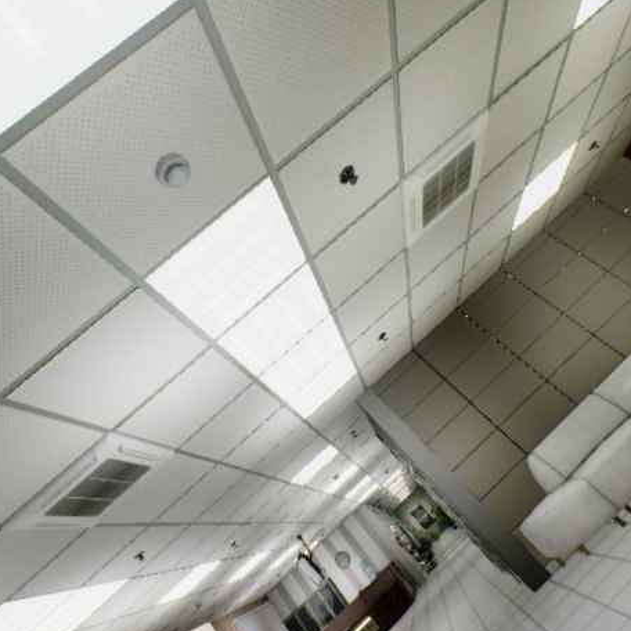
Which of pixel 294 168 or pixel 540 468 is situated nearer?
pixel 294 168

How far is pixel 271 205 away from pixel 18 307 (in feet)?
4.96

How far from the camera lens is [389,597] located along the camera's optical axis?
13334mm

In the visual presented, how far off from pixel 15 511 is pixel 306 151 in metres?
3.26

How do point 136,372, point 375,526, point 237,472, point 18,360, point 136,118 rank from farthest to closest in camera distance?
point 375,526
point 237,472
point 136,372
point 18,360
point 136,118

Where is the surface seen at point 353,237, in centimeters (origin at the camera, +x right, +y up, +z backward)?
(31, 65, -372)

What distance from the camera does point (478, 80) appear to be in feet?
11.2

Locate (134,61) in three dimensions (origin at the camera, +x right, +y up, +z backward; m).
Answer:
(-0.72, 1.01, -1.74)

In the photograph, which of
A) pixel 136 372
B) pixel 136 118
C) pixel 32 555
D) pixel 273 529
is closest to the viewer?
pixel 136 118

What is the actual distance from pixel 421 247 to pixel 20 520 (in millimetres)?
4287

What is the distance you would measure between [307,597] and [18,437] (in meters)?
17.0

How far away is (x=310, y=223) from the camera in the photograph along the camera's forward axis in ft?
10.5

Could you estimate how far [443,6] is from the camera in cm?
266

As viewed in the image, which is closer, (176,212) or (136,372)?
(176,212)

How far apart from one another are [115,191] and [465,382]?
595 centimetres

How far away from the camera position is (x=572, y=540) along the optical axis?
204 inches

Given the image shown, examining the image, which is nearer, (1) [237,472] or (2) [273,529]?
(1) [237,472]

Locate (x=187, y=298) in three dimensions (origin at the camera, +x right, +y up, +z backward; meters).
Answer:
(-0.84, 0.11, -2.86)

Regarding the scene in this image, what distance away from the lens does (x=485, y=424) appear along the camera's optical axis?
6.50 m

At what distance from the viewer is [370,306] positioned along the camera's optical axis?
16.1 ft

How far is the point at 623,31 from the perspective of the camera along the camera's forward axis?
179 inches

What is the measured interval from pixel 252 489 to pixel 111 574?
210 centimetres

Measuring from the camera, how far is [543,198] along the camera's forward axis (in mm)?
6449
